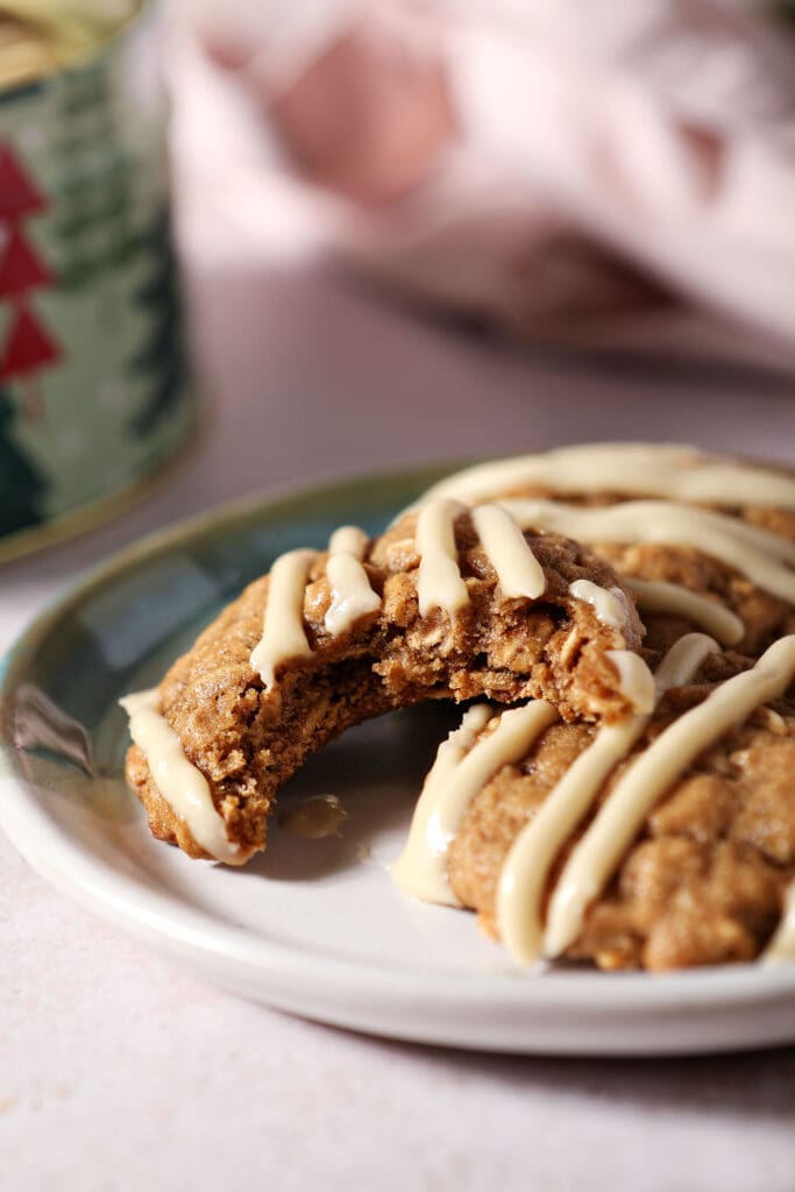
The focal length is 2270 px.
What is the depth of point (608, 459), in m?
0.372
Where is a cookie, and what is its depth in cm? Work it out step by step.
Location: (374, 659)
Edge pixels: (130, 756), (609, 569)
Size in pixels = √((609 − 130)² + (756 − 569)²) = 514 px
Physical size ≈ 7.3 cm
Distance = focal length × physical size ÷ size in pixels = 2270 × 7.3 ÷ 514 = 32.2 cm
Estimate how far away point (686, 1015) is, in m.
0.273
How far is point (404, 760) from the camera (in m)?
0.340
